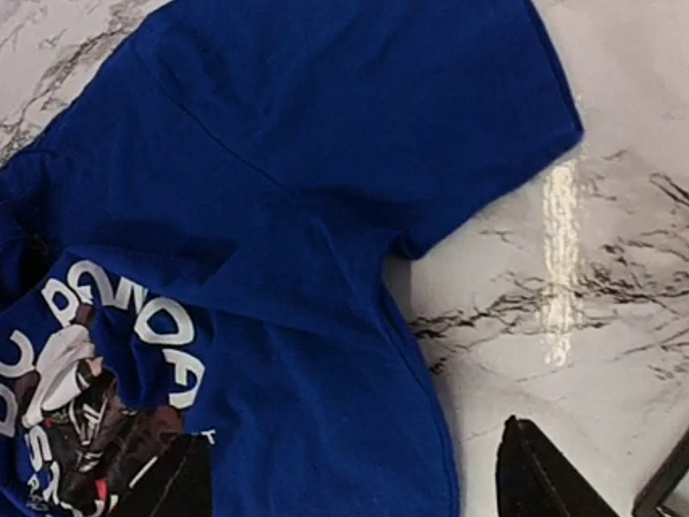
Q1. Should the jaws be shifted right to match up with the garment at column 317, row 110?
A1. nope

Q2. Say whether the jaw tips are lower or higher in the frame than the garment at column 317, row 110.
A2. Lower.

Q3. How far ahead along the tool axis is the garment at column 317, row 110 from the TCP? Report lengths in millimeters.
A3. 164 millimeters forward.

